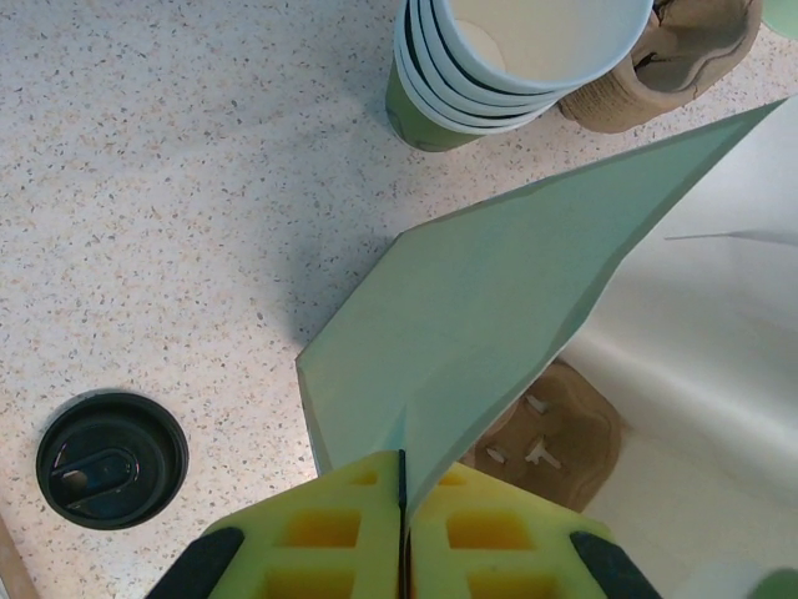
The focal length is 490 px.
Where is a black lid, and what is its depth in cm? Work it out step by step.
Position in the image: (112, 461)
Edge pixels: (63, 413), (160, 510)
Size in pixels = √((160 − 63)² + (510 − 413)²) = 137 px
Real size ≈ 8.8 cm
Distance = focal length × real size / size in pixels = 490 × 8.8 / 137 = 31.5 cm
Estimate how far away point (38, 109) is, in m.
0.296
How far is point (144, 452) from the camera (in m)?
0.310
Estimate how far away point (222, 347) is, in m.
0.328
